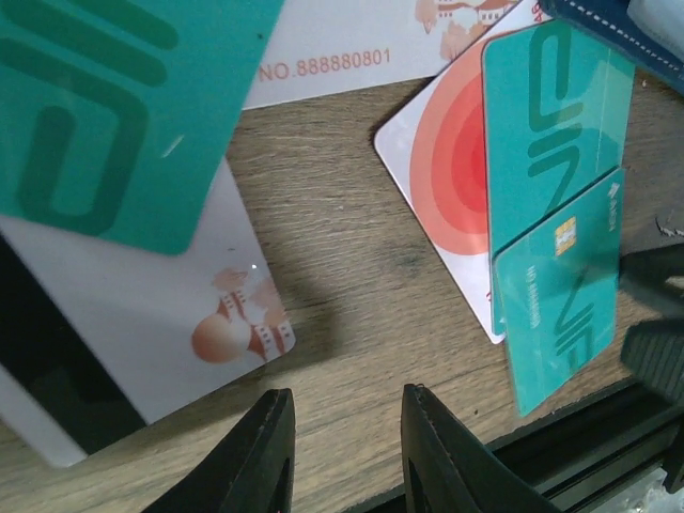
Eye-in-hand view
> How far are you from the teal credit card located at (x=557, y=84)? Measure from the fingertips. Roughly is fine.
approx 94 millimetres
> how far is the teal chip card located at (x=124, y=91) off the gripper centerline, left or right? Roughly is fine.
34 millimetres to the left.
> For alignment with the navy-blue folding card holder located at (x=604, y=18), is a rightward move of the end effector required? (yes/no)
yes
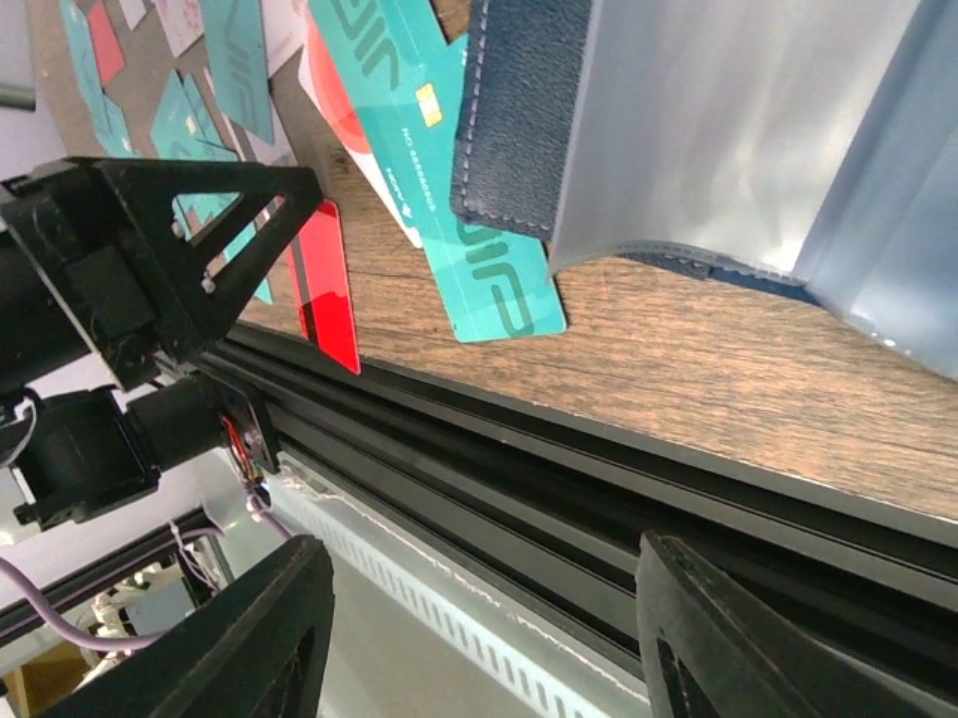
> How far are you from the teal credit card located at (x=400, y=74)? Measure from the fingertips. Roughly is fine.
approx 152 millimetres
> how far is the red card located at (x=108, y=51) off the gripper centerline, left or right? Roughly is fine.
246 millimetres to the left.
